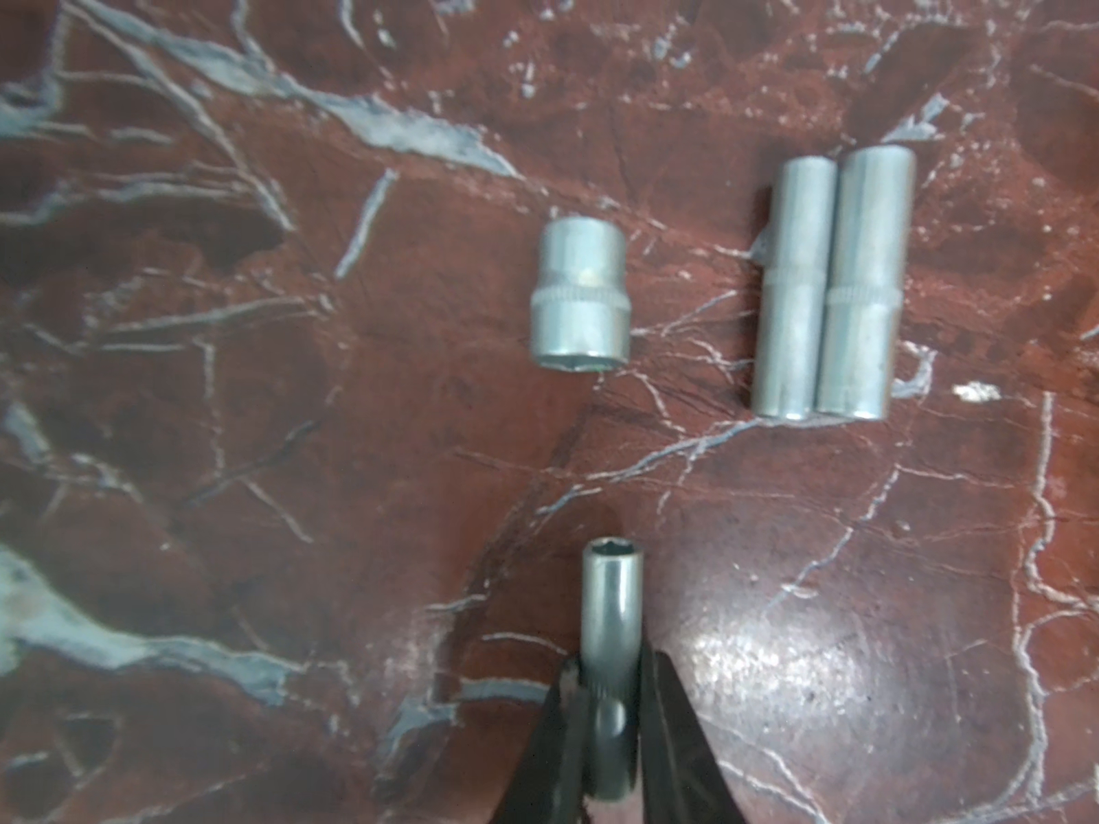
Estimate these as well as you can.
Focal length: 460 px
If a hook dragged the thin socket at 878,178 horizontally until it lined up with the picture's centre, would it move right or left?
left
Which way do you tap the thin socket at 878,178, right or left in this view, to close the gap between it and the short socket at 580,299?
left
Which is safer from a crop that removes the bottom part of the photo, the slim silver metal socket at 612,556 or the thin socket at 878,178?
the thin socket
